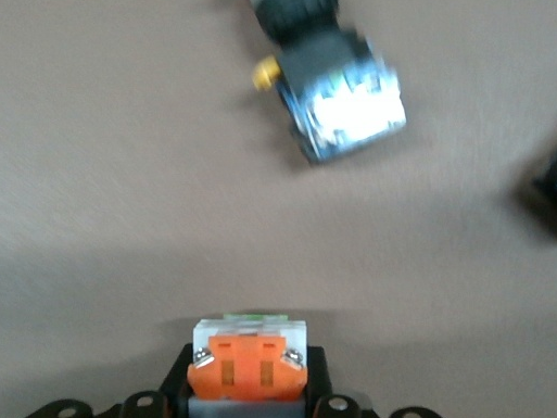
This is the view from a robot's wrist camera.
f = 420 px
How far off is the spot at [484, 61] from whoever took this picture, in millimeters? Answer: About 169 millimeters.
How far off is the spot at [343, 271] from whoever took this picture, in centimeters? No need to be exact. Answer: 16 centimeters from the camera.
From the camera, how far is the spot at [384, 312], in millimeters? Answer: That's 165 millimeters.
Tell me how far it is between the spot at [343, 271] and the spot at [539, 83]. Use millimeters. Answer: My estimate is 109 millimeters.
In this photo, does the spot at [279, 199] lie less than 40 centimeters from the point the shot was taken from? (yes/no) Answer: yes
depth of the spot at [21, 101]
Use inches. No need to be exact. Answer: Its depth is about 6 inches.
